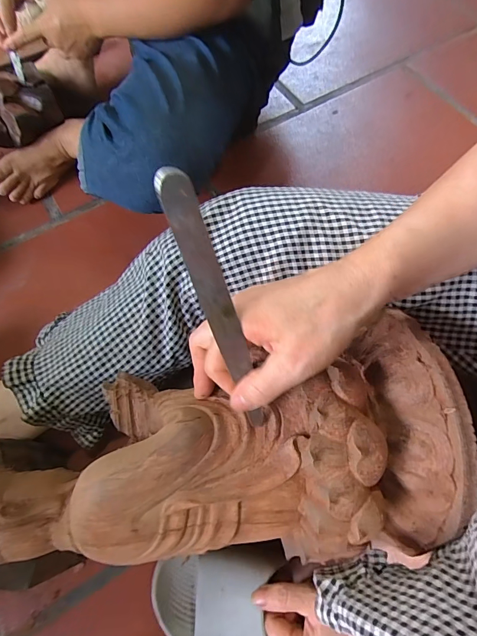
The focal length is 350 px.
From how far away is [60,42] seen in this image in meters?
0.51

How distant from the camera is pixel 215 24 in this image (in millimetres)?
431

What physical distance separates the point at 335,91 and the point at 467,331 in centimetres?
62.8

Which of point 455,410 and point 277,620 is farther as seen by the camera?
point 277,620

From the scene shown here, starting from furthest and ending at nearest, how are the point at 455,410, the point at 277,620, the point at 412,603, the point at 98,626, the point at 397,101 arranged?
the point at 397,101
the point at 98,626
the point at 277,620
the point at 455,410
the point at 412,603

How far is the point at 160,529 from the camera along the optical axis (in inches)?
9.76

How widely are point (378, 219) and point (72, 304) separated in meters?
0.44

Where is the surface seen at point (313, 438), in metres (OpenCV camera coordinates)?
(0.051, 0.082, 0.243)

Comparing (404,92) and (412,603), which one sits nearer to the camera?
(412,603)

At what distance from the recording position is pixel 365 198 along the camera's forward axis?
0.36 metres

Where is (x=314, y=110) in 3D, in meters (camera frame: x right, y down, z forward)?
(0.155, -0.422, 0.717)

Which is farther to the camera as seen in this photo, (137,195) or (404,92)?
(404,92)

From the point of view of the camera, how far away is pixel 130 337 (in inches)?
15.02

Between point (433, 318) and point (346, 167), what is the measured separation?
433 mm

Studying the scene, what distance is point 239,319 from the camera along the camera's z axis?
0.708ft

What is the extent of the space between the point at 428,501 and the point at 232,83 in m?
0.54

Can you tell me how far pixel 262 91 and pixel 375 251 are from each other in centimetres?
47.0

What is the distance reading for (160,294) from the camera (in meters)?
0.38

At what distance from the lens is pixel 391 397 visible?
0.903ft

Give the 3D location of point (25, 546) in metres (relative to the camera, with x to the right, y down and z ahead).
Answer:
(-0.154, 0.165, 0.255)

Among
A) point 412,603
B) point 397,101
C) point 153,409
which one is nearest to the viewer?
point 412,603

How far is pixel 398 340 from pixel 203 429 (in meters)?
0.17

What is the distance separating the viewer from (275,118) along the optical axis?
0.70 m
